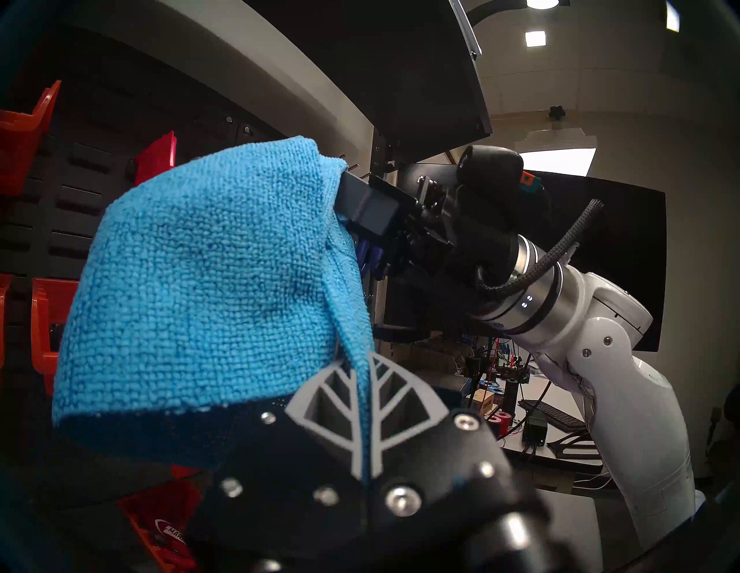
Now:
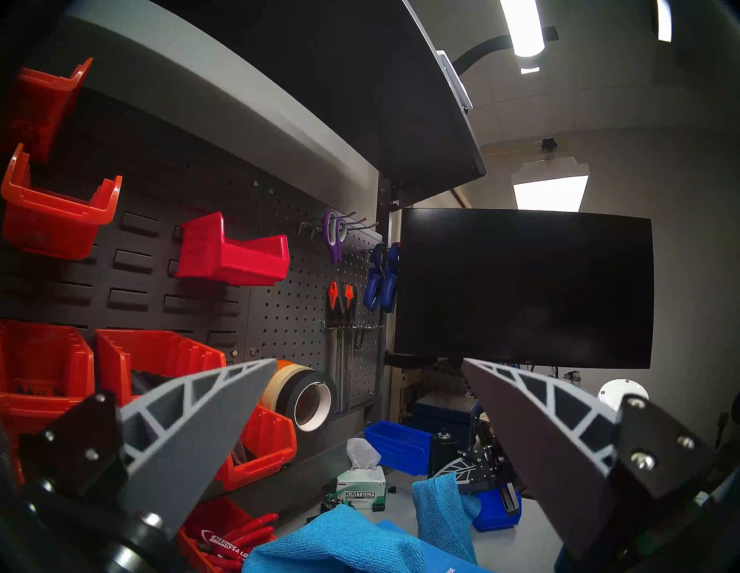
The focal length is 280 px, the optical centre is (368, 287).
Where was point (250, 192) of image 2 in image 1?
[222, 129]
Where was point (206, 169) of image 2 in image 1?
[171, 99]
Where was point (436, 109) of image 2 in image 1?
[441, 51]
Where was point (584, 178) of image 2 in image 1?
[592, 151]
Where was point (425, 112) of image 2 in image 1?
[429, 53]
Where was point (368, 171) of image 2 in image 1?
[362, 128]
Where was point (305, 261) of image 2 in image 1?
hidden
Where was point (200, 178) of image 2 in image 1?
[163, 109]
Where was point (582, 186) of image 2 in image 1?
[589, 158]
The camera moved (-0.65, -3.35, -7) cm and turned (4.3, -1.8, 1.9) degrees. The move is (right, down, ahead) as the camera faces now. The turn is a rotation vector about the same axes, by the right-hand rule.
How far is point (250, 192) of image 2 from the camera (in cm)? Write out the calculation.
Match in image 1: (222, 129)
Lens distortion: too large to triangulate
Depth ~ 48.9 cm
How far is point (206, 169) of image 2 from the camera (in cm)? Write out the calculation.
Match in image 1: (171, 99)
Lens distortion: too large to triangulate
Depth ~ 41.7 cm
